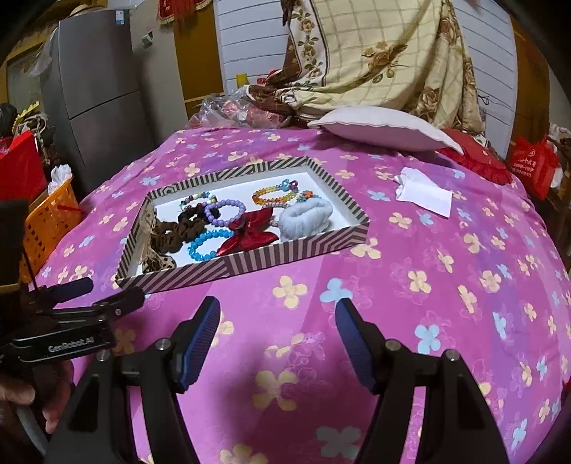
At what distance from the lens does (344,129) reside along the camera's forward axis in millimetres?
484

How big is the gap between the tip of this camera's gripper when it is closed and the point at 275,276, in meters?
0.126

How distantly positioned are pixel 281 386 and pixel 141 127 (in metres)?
1.617

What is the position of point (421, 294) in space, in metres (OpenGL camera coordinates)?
(0.175, -0.060, -0.215)

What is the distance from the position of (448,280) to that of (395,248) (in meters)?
0.092

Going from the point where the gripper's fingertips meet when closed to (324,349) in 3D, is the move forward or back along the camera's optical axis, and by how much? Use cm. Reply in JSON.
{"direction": "forward", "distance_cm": 5.8}

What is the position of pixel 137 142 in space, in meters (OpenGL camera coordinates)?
(-0.931, 0.688, -1.143)

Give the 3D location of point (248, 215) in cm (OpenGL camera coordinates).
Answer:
(-3.9, 4.1, -31.4)

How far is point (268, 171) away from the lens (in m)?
0.419

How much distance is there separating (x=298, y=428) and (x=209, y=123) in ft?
3.313

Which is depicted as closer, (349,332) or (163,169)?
(349,332)

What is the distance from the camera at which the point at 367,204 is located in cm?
35.2

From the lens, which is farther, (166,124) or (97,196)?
(166,124)

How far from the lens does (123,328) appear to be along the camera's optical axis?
20.6cm

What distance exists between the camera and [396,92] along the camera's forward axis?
0.612 meters

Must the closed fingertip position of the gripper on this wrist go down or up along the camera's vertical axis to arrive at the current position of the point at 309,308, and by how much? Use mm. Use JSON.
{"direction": "down", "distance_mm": 31}

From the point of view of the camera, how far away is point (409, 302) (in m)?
0.210

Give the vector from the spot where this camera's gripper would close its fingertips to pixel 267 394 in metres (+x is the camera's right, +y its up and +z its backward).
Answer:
(-0.008, -0.096, -0.030)

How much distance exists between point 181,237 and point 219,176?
16.3 centimetres

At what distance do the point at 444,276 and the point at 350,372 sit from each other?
0.182 m

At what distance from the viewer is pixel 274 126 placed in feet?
2.702

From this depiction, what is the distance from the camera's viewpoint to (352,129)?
0.477 metres

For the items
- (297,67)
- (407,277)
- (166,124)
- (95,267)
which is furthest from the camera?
(166,124)

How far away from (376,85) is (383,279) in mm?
903

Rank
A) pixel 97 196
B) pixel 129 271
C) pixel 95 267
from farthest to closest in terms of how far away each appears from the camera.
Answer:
pixel 97 196
pixel 95 267
pixel 129 271

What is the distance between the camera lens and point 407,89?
0.593 meters

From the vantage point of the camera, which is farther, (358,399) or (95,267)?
(95,267)
